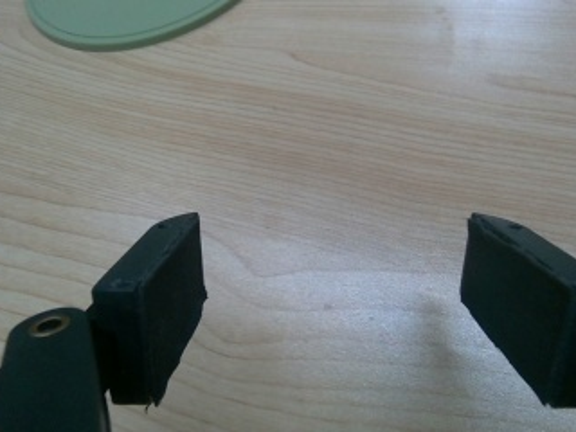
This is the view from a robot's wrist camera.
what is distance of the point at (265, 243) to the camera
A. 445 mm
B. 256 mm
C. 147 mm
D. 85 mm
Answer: C. 147 mm
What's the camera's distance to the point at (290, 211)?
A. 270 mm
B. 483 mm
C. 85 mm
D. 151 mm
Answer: D. 151 mm
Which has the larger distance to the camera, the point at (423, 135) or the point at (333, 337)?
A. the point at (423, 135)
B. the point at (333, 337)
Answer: A. the point at (423, 135)
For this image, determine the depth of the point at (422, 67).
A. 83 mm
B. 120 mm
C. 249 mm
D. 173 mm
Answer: D. 173 mm
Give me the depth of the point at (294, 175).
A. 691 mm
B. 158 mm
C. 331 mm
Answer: B. 158 mm
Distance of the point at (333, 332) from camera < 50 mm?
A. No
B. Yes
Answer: A. No
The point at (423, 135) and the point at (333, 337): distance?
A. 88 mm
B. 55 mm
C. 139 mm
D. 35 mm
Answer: A. 88 mm
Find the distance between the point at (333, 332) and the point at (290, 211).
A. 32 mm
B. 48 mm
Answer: B. 48 mm
